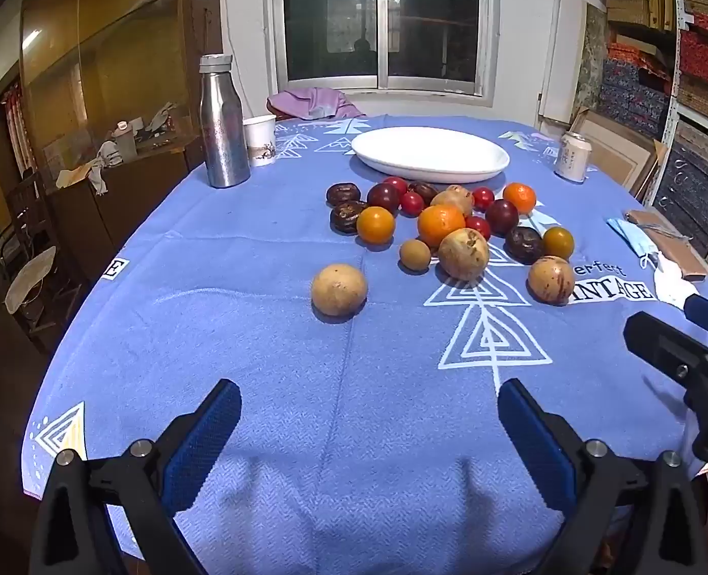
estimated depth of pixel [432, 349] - 21.0cm.
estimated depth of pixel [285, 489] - 14.0cm.
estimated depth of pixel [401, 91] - 138.2cm.
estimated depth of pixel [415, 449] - 15.6cm.
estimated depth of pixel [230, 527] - 12.1cm.
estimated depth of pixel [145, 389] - 18.5cm.
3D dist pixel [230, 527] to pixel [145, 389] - 12.0cm.
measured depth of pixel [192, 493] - 6.3cm.
